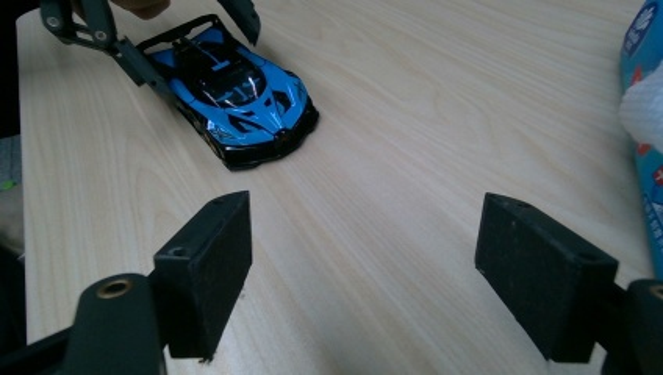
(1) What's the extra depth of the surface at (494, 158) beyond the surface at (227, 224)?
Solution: about 9.9 centimeters
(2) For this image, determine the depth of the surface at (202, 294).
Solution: about 6.7 centimeters
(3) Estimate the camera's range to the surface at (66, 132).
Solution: about 24.5 centimeters
